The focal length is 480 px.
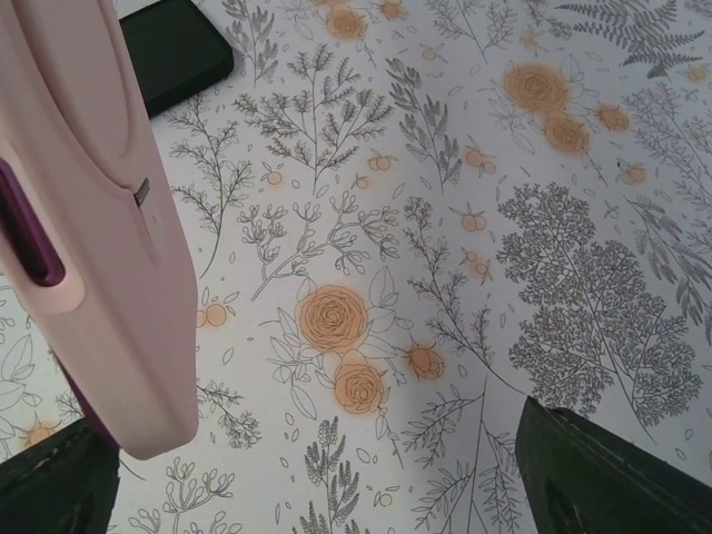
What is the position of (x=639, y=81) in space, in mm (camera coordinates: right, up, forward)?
(202, 133, 357)

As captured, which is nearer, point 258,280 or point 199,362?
point 199,362

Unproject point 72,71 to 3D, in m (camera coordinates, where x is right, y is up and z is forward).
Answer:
(-0.044, 0.030, 0.070)

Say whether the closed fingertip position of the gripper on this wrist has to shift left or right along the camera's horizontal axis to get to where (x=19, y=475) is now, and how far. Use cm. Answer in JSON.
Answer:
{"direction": "left", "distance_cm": 4.4}

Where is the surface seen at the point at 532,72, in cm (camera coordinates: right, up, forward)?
(12.5, 13.8, 35.0)

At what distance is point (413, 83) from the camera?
1.102ft

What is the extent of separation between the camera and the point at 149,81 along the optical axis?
0.302m

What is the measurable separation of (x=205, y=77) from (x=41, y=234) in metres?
0.283

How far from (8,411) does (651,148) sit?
0.422 metres

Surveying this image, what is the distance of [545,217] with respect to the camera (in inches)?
12.13

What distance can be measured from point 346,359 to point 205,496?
0.099 metres

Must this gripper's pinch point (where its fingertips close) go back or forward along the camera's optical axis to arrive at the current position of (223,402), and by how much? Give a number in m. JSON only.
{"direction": "forward", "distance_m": 0.152}

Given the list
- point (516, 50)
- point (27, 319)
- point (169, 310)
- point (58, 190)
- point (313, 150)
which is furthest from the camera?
point (516, 50)

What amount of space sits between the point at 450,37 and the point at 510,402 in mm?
258

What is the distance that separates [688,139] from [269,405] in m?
0.329

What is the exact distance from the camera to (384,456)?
0.246m

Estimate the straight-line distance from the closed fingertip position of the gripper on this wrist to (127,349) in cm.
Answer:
4.3

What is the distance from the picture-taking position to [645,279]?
0.300 m

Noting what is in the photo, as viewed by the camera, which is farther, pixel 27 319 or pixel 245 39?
pixel 245 39

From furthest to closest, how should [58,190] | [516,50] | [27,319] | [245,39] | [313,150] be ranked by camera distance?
[516,50] > [245,39] > [313,150] > [27,319] > [58,190]

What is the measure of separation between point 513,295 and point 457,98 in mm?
143

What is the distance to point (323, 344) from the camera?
0.865 feet

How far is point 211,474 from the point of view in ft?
0.766

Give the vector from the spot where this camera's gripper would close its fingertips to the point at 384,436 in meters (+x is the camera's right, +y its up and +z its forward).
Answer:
(0.020, -0.054, 0.155)

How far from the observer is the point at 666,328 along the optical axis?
0.951 ft

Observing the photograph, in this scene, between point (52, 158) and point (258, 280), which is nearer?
point (52, 158)

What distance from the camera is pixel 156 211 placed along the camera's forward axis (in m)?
0.105
